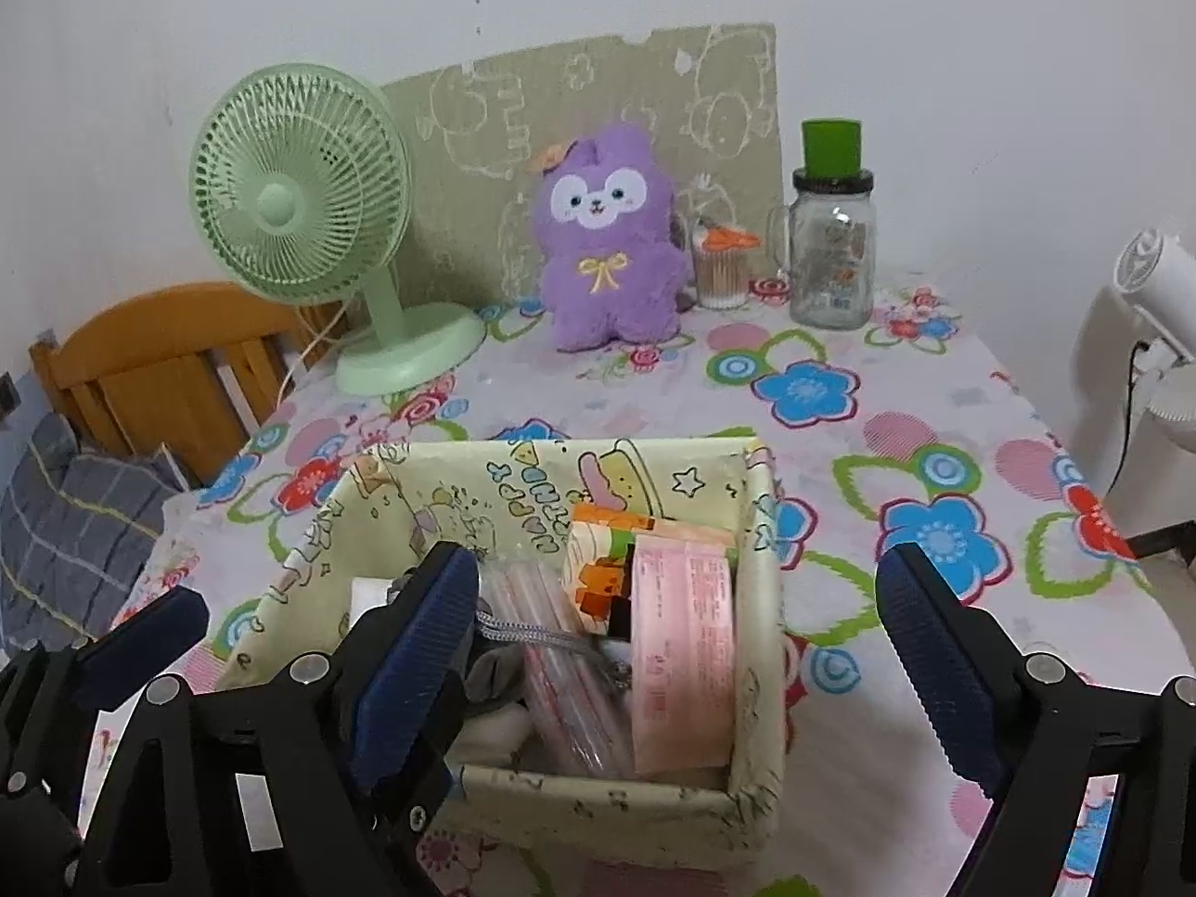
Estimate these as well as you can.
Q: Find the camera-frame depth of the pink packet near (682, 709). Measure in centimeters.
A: Estimated at 19.1 centimeters.
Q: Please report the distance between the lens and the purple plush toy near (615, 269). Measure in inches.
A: 19.9 inches, roughly.
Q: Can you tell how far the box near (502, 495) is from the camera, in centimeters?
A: Roughly 26.2 centimeters from the viewpoint.
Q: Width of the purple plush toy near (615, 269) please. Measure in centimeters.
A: Roughly 12.7 centimeters.
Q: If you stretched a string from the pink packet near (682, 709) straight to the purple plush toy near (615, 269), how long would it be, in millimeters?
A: Approximately 395 millimeters.
